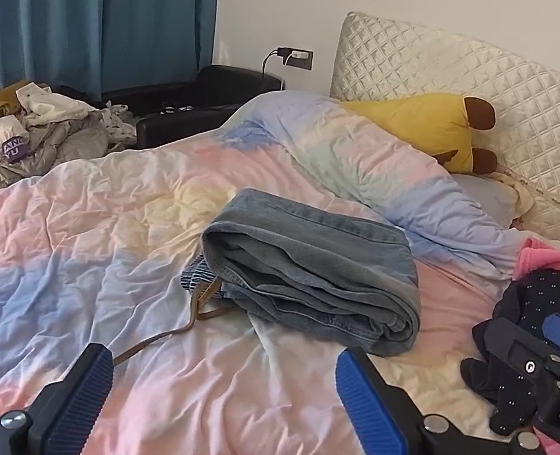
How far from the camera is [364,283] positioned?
0.440m

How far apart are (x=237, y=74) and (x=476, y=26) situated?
3.787 ft

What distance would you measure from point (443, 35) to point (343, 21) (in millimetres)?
435

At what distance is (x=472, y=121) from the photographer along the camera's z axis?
80.2cm

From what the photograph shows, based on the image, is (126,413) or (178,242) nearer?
(126,413)

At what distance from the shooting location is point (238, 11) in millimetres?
1623

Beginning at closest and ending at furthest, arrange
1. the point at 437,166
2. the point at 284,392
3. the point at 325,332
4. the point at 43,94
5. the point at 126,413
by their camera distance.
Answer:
1. the point at 126,413
2. the point at 284,392
3. the point at 325,332
4. the point at 437,166
5. the point at 43,94

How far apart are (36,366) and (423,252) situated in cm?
69.1

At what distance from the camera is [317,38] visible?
1367 mm

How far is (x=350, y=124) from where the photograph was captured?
0.882 m

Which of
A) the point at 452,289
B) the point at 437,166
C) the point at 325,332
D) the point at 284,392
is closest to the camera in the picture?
the point at 284,392

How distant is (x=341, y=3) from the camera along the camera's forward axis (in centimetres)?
121.8

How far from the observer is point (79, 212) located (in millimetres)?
599

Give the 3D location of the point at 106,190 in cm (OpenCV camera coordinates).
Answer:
(-35.6, -8.3, 67.4)

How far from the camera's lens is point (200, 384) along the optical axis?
371 millimetres

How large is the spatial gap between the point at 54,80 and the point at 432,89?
1.548m

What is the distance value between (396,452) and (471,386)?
44.7cm

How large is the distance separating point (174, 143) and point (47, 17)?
3.255 feet

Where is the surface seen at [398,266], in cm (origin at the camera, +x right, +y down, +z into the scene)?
(19.2, 5.9, 54.5)

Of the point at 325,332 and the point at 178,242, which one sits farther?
the point at 178,242

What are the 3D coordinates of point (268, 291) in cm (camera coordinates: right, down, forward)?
(-1.4, 8.2, 45.5)

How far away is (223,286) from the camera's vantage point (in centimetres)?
48.7

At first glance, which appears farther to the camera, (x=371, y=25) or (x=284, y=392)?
(x=371, y=25)
